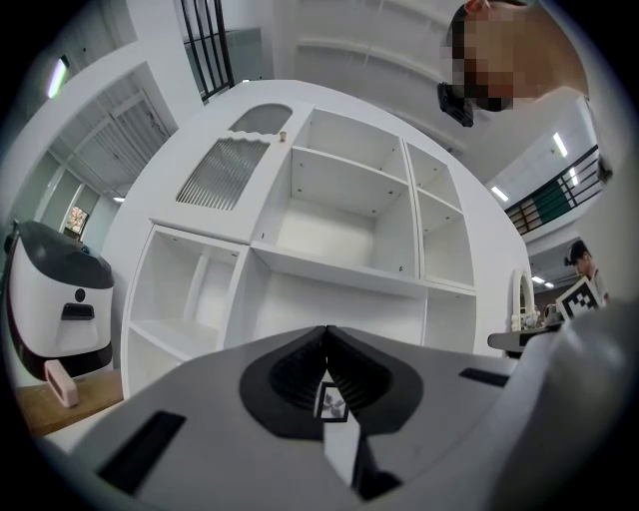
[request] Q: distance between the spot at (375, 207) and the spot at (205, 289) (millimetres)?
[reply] 747 mm
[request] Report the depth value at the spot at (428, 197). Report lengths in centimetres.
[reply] 44 cm
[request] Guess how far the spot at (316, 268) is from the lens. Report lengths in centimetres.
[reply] 36 cm
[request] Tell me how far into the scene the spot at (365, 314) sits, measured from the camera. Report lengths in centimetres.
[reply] 56 cm
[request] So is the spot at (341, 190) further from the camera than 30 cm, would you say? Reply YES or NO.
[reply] YES
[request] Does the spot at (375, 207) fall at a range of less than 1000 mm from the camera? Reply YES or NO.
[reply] YES
